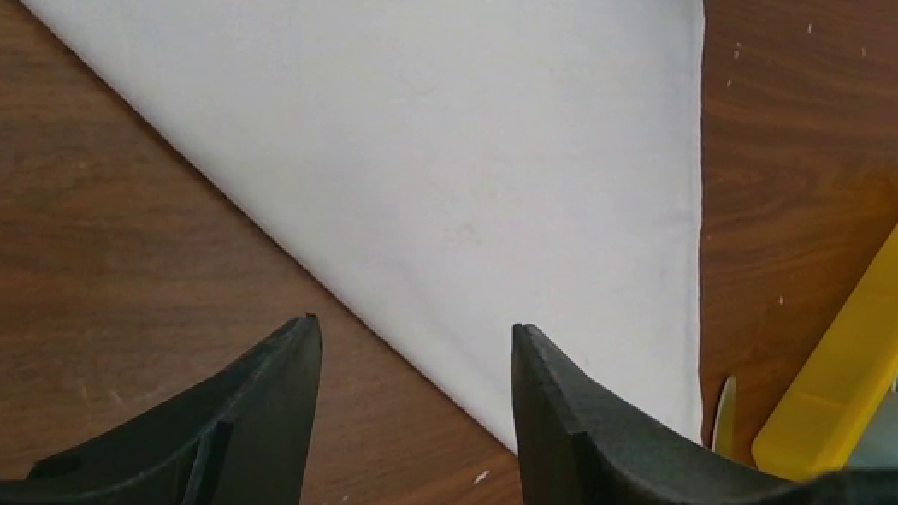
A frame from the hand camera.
How far is it, along the gripper's heading, from the fingertips to the cloth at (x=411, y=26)? [cm] Round it. Don't use digits.
Seventeen centimetres.
Is the pointing axis of your fingers within 1.2 centimetres of the cloth? True or false?
False.
